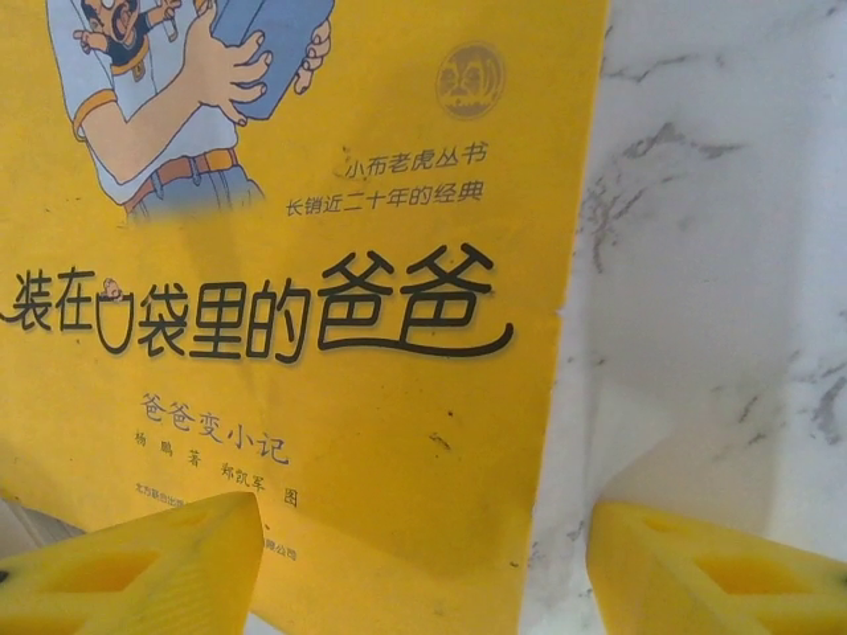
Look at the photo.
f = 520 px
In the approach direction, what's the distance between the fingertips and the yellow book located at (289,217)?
Approx. 2.6 centimeters.

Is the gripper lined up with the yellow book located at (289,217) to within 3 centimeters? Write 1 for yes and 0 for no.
0

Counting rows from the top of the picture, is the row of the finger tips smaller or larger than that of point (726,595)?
Smaller.

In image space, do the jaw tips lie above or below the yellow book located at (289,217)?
Below.

